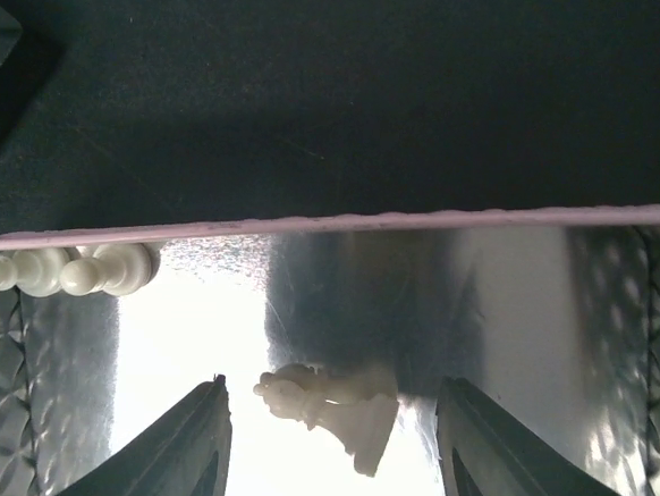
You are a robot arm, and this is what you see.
The point at (345,203) is at a depth of 119 millimeters.
The z-distance from the camera to the point at (483,115) is 114 millimeters.
Between the point at (637,251) and the point at (364,364), the distance is 74 millimeters.
The depth of the point at (364,364) is 120 millimeters.
The z-distance from the camera to the point at (534,41) is 112 millimeters.
In camera coordinates, the point at (648,19) has a depth of 109 millimeters.
